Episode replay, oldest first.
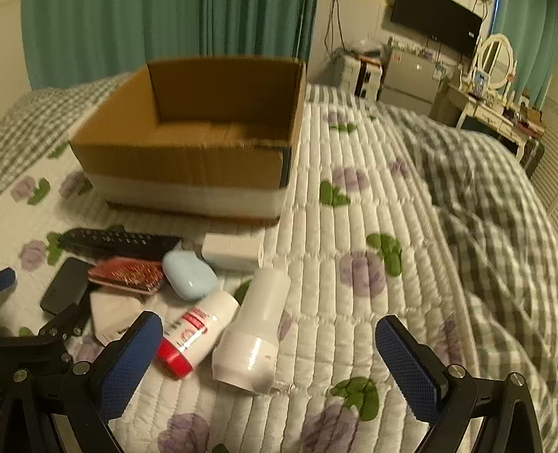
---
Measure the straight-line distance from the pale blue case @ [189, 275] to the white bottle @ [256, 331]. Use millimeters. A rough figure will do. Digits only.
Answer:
77
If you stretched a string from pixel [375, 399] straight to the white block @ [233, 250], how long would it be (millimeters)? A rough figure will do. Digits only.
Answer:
166
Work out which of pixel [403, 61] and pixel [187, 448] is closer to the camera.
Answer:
pixel [187, 448]
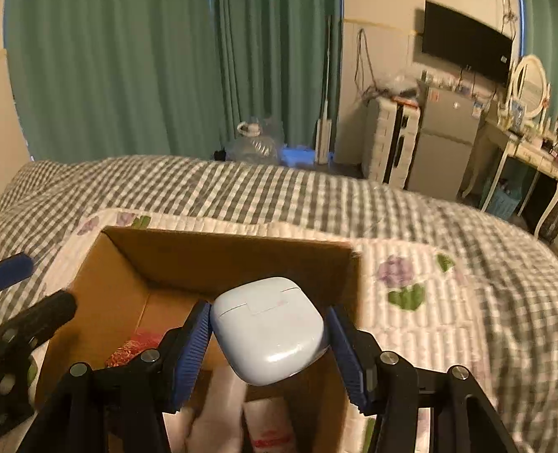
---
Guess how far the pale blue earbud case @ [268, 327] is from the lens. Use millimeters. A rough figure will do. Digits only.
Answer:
98
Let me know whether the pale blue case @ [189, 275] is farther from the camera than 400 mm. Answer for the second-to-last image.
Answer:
No
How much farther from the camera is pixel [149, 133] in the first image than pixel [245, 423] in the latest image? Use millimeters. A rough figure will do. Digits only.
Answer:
174
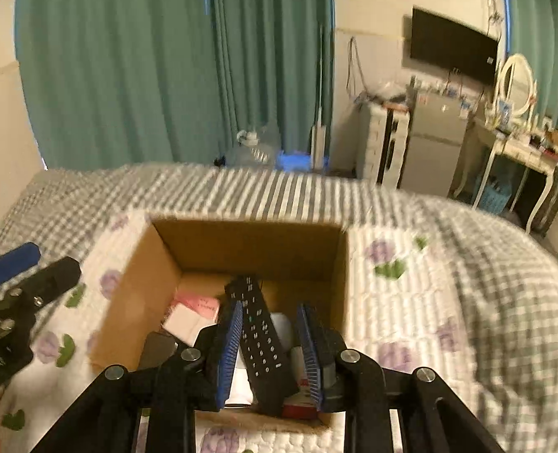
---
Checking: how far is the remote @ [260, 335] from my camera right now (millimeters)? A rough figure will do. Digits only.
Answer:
245
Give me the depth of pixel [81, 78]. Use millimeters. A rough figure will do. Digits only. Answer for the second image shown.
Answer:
707
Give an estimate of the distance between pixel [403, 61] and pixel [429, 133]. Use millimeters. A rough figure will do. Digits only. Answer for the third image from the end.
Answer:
1486
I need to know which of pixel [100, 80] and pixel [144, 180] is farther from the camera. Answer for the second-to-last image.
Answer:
pixel [100, 80]
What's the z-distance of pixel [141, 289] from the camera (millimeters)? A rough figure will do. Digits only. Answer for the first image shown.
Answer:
179
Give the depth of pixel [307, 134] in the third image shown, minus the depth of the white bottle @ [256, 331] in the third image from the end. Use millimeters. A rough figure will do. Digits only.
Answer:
1913
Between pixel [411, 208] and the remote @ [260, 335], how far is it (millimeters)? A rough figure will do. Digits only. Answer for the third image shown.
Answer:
353
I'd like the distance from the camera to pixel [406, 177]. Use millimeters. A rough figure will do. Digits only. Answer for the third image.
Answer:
1609
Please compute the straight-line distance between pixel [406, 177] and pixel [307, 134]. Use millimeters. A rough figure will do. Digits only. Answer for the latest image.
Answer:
908
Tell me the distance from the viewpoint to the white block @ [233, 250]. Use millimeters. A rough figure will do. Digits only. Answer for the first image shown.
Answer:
223
